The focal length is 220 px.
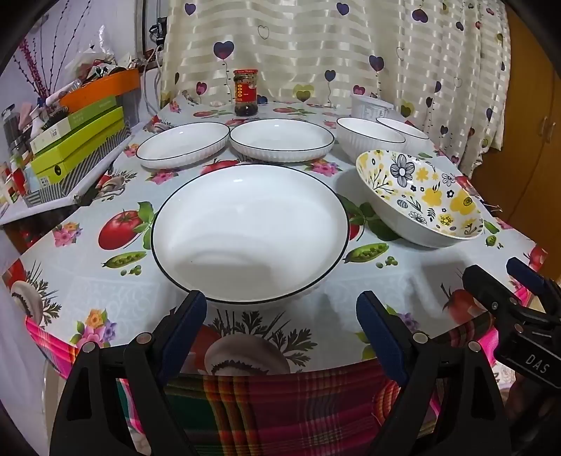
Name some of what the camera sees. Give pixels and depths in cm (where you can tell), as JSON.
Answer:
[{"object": "large white plate", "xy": [251, 232], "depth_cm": 20.5}, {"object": "sauce jar", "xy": [245, 93], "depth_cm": 46.6}, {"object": "flowered yellow-and-black bowl", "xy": [419, 198], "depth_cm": 25.4}, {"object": "orange basket", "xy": [104, 90]}, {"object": "white plastic tub", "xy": [370, 105], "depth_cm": 41.0}]

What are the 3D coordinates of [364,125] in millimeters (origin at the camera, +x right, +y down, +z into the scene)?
(158, -204, 338)

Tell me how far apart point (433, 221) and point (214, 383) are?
28.4cm

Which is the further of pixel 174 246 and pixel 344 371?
pixel 174 246

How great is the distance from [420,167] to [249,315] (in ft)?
0.979

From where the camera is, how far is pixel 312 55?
0.507 m

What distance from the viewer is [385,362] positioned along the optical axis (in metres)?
0.070

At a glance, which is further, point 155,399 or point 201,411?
point 201,411

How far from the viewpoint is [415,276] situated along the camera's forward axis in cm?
17.5

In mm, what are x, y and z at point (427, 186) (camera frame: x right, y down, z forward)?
(216, -73, 255)

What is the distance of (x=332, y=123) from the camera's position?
19.34 inches

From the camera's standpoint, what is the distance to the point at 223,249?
0.189m

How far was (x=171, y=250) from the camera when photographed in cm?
17.8

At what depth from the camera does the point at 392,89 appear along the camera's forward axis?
1.783 ft

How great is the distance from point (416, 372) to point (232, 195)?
225 millimetres

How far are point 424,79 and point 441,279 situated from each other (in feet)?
2.632

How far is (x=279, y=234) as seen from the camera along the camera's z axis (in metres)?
0.203

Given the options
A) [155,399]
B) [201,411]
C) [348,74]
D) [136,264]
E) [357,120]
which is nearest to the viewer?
[155,399]
